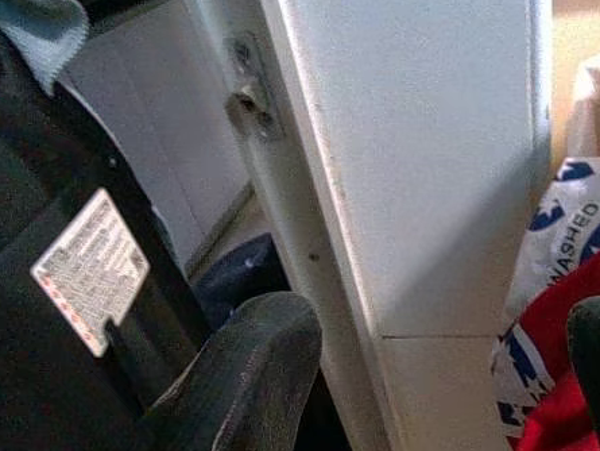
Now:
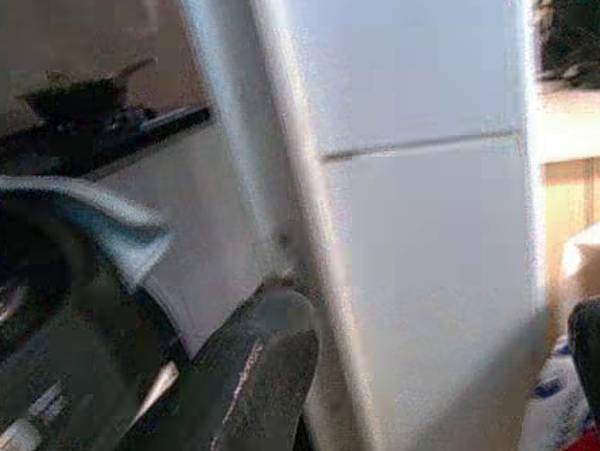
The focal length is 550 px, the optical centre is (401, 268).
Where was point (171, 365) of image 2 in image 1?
[107, 191]
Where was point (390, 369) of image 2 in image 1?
[373, 212]
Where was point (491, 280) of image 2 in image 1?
[486, 100]
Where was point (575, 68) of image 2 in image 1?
out of view
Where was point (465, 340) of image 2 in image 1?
[457, 177]
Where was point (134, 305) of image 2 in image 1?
[53, 112]
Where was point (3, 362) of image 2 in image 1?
out of view
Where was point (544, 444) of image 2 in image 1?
[537, 279]
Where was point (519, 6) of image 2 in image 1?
out of view
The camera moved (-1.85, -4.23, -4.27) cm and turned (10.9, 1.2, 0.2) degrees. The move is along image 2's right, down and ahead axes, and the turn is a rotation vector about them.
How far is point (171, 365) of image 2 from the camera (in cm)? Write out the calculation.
Same point in image 1: (107, 191)
Lens distortion: small
With the camera's turn undone = (107, 191) rotated by (-10.9, -1.2, -0.2) degrees = (94, 297)
Parallax in x = 94 - 171 = -77 px
Pixels from centre = 94 - 401 = -307 px
Depth = (focal length * move right - pixels from centre * move ahead) / parallax = (550 * (-1.85) - (-307) * (-4.27)) / (-77) = (-1017.5 - 1310.89) / (-77) = -2328.39 / (-77) = 30.2 cm
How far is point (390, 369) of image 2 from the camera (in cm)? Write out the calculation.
Same point in image 1: (373, 212)
Lens distortion: small
With the camera's turn undone = (373, 212) rotated by (-10.9, -1.2, -0.2) degrees = (361, 317)
Parallax in y = 317 - 369 = -52 px
Pixels from centre = 317 - 268 = 49 px
Depth = (focal length * move down - pixels from centre * move ahead) / parallax = (550 * (-4.23) - 49 * (-4.27)) / (-52) = (-2326.5 - (-209.23)) / (-52) = -2117.27 / (-52) = 40.7 cm
